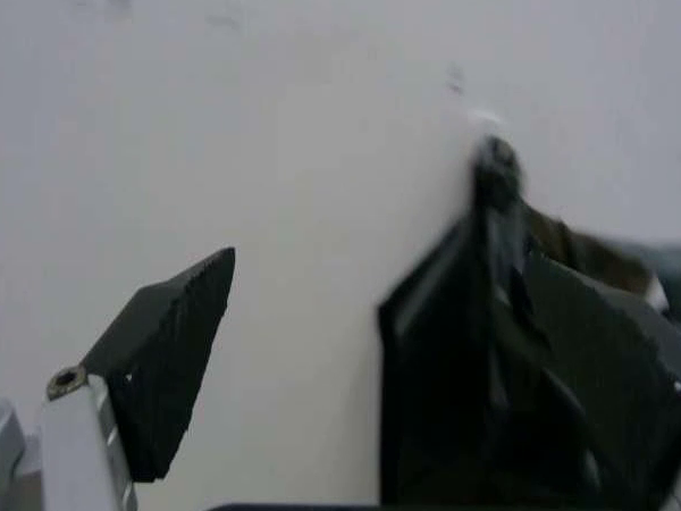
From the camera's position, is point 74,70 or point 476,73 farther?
point 476,73

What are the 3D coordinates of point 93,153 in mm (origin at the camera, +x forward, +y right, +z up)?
(352, -233, 72)

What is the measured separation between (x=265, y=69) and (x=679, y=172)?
0.68 m

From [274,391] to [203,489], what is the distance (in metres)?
0.10

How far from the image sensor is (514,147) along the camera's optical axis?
1.639 feet

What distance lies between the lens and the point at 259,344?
40.3cm

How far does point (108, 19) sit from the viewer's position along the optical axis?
1.157ft

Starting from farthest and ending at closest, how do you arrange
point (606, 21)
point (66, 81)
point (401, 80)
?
point (606, 21) → point (401, 80) → point (66, 81)

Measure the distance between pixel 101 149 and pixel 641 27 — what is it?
2.475 feet

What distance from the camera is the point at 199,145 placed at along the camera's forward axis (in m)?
0.38

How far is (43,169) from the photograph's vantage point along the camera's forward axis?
340mm

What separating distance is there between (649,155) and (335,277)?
1.783ft

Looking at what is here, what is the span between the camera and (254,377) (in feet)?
1.32

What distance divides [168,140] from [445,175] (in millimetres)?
321

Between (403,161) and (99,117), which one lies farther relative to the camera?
(403,161)

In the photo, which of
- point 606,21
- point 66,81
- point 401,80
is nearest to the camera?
point 66,81

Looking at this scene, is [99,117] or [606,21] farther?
[606,21]

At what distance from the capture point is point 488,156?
1.560ft

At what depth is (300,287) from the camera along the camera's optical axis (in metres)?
0.41

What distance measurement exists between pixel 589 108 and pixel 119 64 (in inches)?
24.03

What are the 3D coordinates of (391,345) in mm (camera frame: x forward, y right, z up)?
(443, 62, -82)

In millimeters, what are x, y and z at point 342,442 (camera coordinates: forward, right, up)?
(435, 3, -166)

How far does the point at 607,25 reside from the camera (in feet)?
1.79
